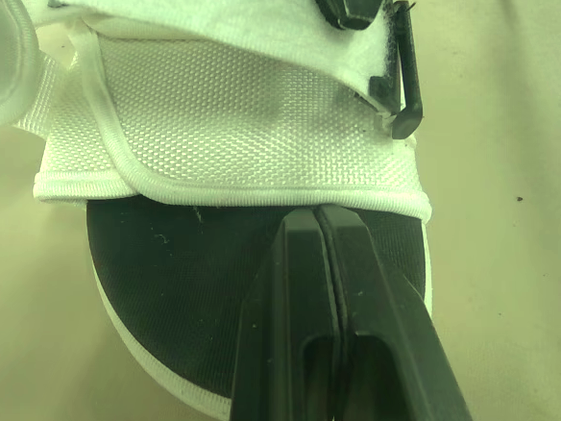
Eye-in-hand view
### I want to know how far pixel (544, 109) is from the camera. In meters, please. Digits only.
0.139

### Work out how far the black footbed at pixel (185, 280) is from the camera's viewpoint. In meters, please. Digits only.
0.097

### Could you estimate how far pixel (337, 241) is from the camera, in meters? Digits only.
0.070

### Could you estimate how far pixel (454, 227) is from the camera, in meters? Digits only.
0.113

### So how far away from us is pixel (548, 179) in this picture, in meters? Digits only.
0.120

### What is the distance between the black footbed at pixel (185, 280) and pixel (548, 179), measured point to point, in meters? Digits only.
0.116

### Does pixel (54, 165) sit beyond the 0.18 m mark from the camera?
No

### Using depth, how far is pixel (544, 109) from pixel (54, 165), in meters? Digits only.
0.166

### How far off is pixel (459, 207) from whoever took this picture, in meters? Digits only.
0.117

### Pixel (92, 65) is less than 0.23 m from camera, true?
Yes

